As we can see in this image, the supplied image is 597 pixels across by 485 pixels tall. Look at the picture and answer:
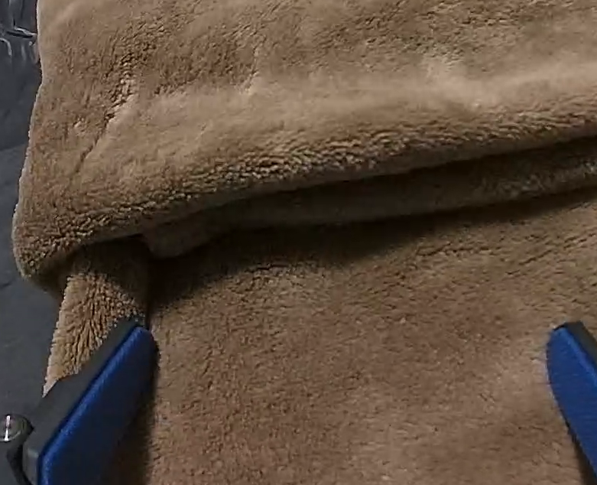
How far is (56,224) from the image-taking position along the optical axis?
11.0 cm

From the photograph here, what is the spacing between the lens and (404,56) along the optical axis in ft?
0.392

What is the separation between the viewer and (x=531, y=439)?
9.1cm

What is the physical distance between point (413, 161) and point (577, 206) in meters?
0.055

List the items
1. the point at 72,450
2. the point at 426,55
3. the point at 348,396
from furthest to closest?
the point at 426,55 → the point at 348,396 → the point at 72,450

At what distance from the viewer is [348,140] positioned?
0.104 m

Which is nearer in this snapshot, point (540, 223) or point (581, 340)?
point (581, 340)

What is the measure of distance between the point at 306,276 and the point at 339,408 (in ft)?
0.108

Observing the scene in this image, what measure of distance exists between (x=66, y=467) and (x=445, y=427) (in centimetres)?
7.8

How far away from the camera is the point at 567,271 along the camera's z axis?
109mm

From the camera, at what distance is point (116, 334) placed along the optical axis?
0.102 m

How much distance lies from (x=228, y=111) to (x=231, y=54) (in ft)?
0.087

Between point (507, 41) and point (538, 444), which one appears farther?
point (507, 41)

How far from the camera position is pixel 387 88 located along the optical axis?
0.364 ft

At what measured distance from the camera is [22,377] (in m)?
0.127

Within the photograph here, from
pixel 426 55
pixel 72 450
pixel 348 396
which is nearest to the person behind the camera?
pixel 72 450

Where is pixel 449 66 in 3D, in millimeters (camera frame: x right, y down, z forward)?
(41, -48, 118)

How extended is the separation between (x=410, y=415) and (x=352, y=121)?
0.222ft

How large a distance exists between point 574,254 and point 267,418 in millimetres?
89

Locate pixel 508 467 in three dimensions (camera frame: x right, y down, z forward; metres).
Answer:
(0.045, 0.052, 0.089)

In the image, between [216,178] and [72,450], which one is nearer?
[72,450]

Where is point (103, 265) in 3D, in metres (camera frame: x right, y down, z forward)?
(-0.049, 0.007, 0.111)

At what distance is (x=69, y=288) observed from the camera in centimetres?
11.0
